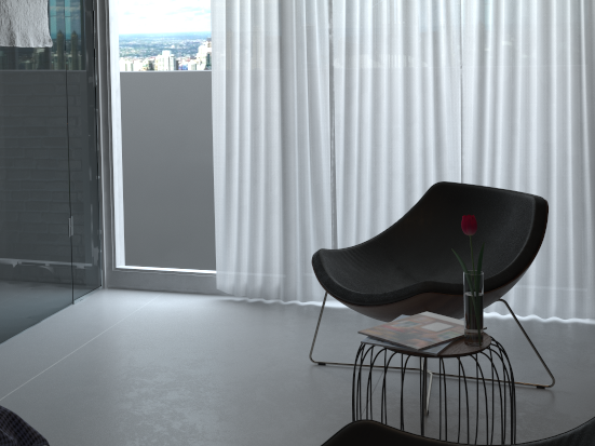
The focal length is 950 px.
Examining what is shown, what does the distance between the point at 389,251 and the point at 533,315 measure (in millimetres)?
982

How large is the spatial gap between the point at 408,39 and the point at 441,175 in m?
0.65

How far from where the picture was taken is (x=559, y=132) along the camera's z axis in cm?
439

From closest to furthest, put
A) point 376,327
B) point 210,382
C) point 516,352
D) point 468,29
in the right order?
point 376,327 < point 210,382 < point 516,352 < point 468,29

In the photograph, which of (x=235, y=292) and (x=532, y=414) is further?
(x=235, y=292)

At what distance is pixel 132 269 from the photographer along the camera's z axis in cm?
510

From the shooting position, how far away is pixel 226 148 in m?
4.73

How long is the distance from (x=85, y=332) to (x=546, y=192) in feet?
7.13

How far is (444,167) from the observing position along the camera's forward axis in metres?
4.54

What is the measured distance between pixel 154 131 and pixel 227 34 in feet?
2.33

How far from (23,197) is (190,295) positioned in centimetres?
111

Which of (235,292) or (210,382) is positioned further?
(235,292)

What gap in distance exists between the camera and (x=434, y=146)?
14.8ft

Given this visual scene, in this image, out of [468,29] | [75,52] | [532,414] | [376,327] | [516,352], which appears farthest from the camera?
[75,52]

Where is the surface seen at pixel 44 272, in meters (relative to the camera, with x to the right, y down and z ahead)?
(-1.20, 0.24, 4.51)

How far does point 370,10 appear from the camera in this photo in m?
4.52

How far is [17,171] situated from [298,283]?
1495mm

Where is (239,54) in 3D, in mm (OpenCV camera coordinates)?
(-289, -840, 4706)

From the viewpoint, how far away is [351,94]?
179 inches

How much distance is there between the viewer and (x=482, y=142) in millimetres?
4432

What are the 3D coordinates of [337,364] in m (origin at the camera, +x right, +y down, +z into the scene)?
(0.15, 0.55, 3.90)

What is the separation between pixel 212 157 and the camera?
4.93m

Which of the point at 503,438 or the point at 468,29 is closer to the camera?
the point at 503,438
